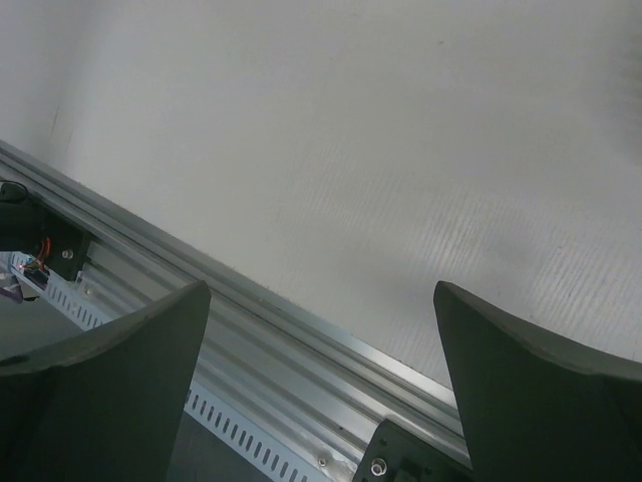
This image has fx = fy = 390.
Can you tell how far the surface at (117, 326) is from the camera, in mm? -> 94 mm
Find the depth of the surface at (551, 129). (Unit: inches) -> 12 in
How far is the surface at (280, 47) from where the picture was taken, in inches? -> 15 in
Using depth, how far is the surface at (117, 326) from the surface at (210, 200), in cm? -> 34 cm
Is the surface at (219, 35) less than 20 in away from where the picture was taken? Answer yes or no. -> yes
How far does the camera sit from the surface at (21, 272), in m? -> 0.56 m
